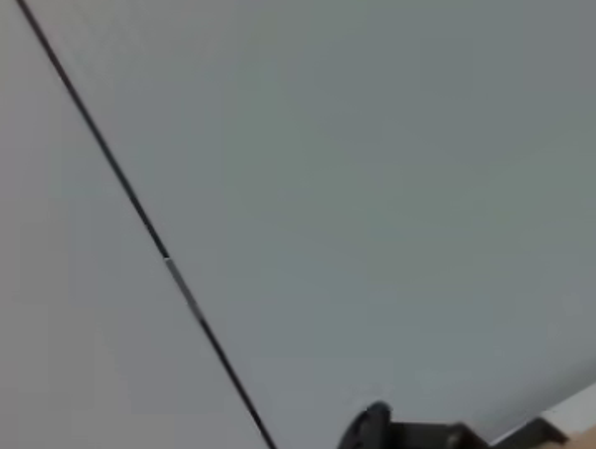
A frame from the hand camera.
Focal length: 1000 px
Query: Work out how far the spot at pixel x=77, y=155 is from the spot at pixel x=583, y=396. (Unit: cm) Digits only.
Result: 36.7
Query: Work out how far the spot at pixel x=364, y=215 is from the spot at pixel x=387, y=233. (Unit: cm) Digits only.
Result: 2.1
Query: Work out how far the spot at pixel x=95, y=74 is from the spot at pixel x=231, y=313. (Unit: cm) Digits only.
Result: 17.8
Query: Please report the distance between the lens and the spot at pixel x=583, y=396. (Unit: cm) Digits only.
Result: 67.4
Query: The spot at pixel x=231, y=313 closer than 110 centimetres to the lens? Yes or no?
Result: Yes.
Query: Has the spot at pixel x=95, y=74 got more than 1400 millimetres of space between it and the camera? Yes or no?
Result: No.
